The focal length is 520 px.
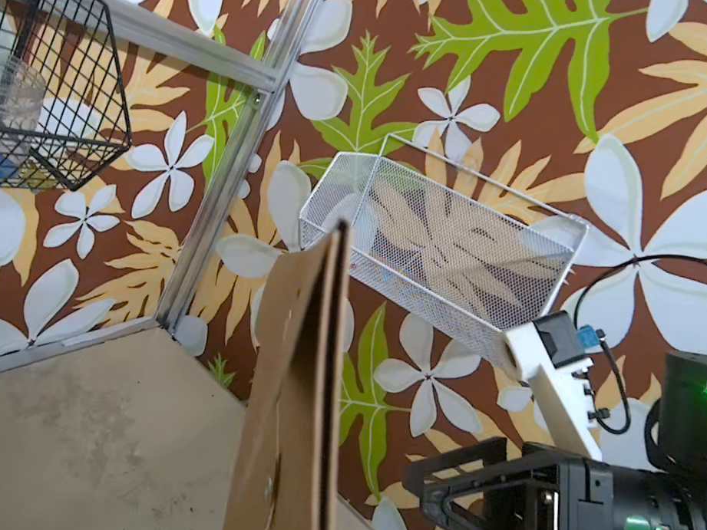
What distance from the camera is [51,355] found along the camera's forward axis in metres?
0.599

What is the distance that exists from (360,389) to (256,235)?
0.252 m

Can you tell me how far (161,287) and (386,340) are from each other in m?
0.350

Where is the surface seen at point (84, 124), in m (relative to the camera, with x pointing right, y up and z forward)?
(-0.273, 0.134, 0.495)

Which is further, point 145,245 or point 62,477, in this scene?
point 145,245

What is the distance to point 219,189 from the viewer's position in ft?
2.440

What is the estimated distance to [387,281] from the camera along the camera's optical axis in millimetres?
527

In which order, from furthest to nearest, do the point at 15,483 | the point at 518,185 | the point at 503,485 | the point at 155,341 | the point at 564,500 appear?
1. the point at 155,341
2. the point at 518,185
3. the point at 15,483
4. the point at 503,485
5. the point at 564,500

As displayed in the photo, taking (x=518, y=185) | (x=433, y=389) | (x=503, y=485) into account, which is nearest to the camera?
(x=503, y=485)

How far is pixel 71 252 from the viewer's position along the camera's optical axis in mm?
584

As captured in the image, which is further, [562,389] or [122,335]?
[122,335]

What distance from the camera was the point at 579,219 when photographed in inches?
22.36

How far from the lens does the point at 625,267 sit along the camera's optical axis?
556 millimetres

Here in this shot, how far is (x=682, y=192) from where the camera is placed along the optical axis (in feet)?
1.731

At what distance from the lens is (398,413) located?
69.0 centimetres

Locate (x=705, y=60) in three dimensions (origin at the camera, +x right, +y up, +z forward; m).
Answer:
(0.339, 0.188, 0.508)

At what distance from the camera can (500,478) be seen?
0.329 metres

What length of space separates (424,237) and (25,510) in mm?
476

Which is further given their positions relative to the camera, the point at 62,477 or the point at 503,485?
the point at 62,477

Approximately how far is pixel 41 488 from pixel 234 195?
0.429 metres

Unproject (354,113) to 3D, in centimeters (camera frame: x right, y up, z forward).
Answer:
(-0.1, 19.0, 67.4)

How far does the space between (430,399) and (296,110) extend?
0.404 meters

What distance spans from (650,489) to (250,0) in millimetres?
595
